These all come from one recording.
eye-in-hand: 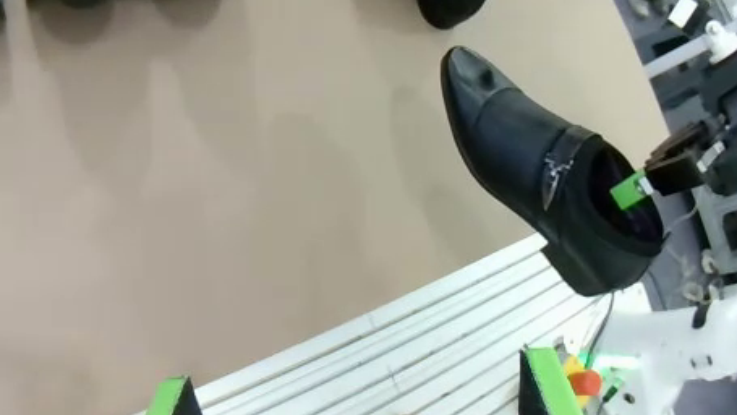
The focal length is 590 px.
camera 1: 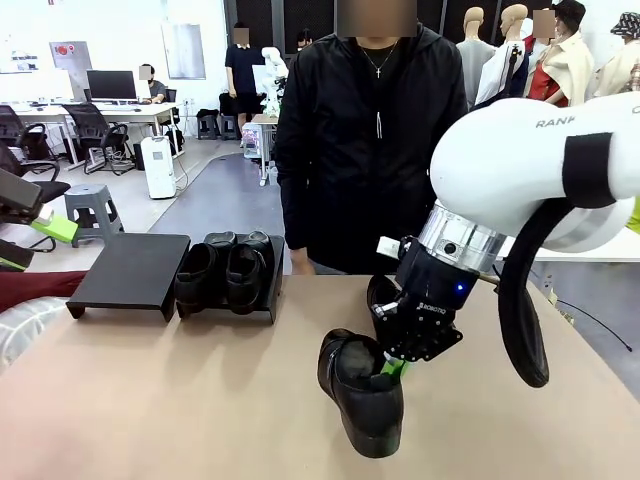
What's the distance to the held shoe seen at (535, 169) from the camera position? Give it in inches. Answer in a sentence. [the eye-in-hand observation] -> I'd say 18.9 in.
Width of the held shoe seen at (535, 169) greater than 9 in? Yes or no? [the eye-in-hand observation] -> No.
